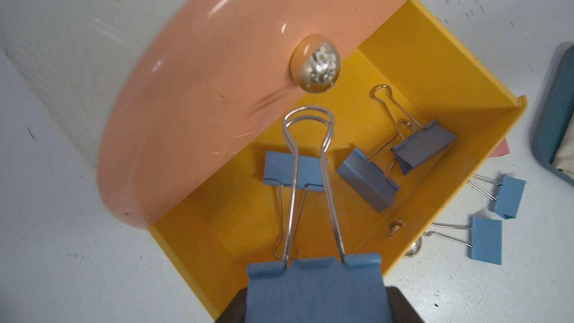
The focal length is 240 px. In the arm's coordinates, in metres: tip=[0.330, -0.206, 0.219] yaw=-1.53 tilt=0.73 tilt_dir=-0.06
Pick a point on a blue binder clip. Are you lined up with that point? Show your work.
Blue binder clip: at (314, 302)
Going straight down, the gripper lands at: (308, 294)
Offset right in the image ~ 0.002 m
Offset up in the image ~ -0.001 m
Image right, in the arm's axes = (cos(yaw), sin(yaw)) = (cos(-1.53), sin(-1.53)) = (0.041, -0.999)
Image up, in the arm's axes = (-sin(yaw), cos(yaw)) = (0.999, 0.041)
Move = offset right * image right + offset up * image up = 0.002 * (0.041, -0.999) + (-0.001) * (0.999, 0.041) = (-0.001, -0.002) m
New position = tip + move = (0.330, -0.206) + (-0.001, -0.002) = (0.329, -0.208) m
Length of the move = sqrt((-0.001)**2 + (-0.002)**2) = 0.002 m
Lined up (within 0.02 m)? 0.002 < 0.02, so yes
